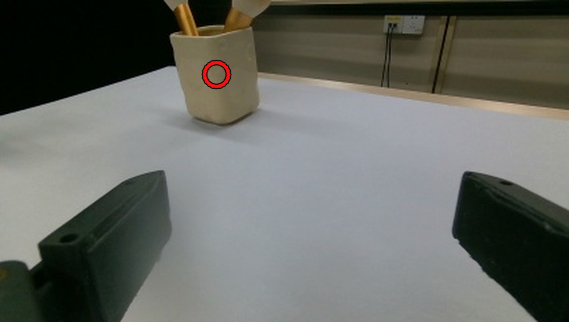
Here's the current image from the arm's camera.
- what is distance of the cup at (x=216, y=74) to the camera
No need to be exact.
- 333mm
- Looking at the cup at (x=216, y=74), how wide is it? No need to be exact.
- 95mm
